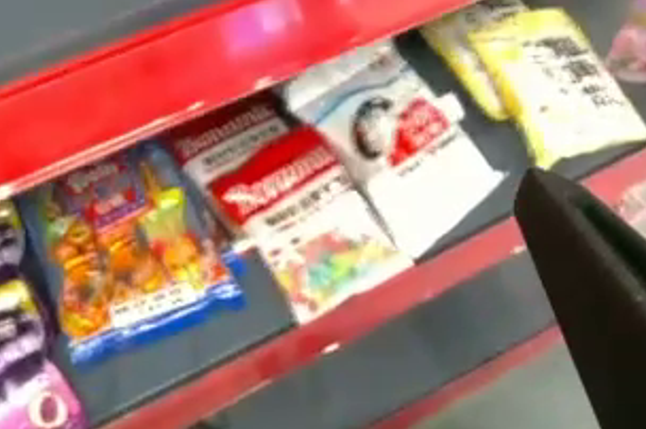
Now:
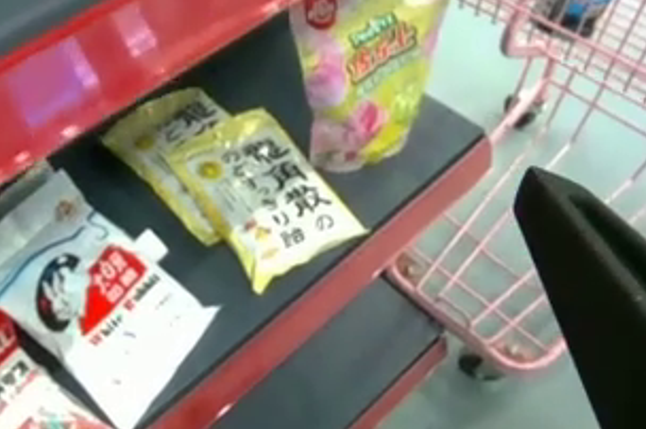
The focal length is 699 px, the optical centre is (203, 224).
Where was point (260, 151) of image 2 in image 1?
[559, 46]
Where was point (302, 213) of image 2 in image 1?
[595, 108]
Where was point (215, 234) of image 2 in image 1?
[504, 112]
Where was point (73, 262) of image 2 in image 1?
[386, 105]
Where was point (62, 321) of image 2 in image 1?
[373, 152]
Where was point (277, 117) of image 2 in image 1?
[575, 20]
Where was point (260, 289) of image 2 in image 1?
[545, 167]
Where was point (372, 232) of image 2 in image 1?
out of view
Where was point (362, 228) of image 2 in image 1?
out of view
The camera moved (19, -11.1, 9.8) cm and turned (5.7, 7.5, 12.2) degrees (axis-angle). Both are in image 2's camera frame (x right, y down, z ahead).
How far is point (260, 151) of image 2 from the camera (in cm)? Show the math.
In image 1: (559, 46)
Lens distortion: small
Corrected for the turn = (559, 46) rotated by (-5.7, -7.5, -12.2) degrees = (410, 69)
Parallax in x = 410 - 260 = 150 px
Pixels from centre = 410 - 203 = 207 px
Depth = (focal length · move right - pixels from centre · move ahead) / parallax = (699 · 19 - 207 · 9.8) / 150 = (13281 - 2028.6) / 150 = 11252.4 / 150 = 75.0 cm
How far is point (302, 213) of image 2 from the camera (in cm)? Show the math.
In image 1: (595, 108)
Lens distortion: small
Corrected for the turn = (595, 108) rotated by (-5.7, -7.5, -12.2) degrees = (455, 118)
Parallax in x = 455 - 302 = 153 px
Pixels from centre = 455 - 203 = 252 px
Depth = (focal length · move right - pixels from centre · move ahead) / parallax = (699 · 19 - 252 · 9.8) / 153 = (13281 - 2469.6) / 153 = 10811.4 / 153 = 70.7 cm
